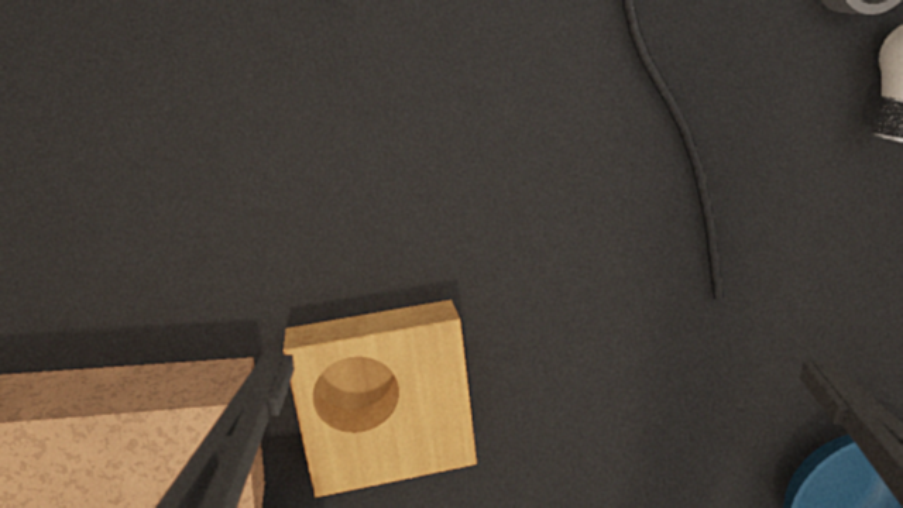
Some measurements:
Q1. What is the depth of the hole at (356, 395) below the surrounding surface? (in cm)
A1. About 1.9 centimetres

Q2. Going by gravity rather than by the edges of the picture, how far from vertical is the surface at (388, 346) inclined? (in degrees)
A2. About 90°

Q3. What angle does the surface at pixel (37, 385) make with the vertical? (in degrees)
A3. About 0°

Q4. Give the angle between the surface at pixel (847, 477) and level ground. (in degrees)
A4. About 0°

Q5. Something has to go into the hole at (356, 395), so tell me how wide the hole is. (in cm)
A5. About 3.6 centimetres

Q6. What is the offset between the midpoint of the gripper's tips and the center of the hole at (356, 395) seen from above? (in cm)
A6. About 8.5 centimetres

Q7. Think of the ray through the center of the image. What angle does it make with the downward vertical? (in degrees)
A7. About 21°

